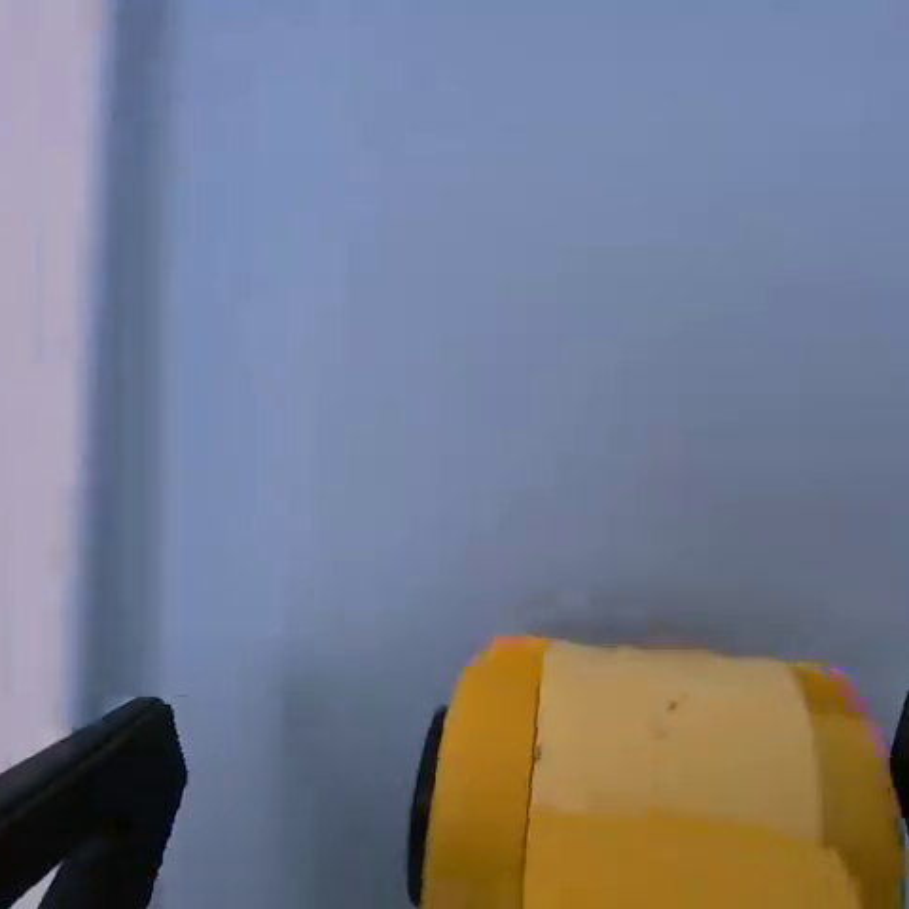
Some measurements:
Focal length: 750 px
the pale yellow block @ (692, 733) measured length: 3.0 cm.
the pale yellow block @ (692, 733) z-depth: 8.1 cm.
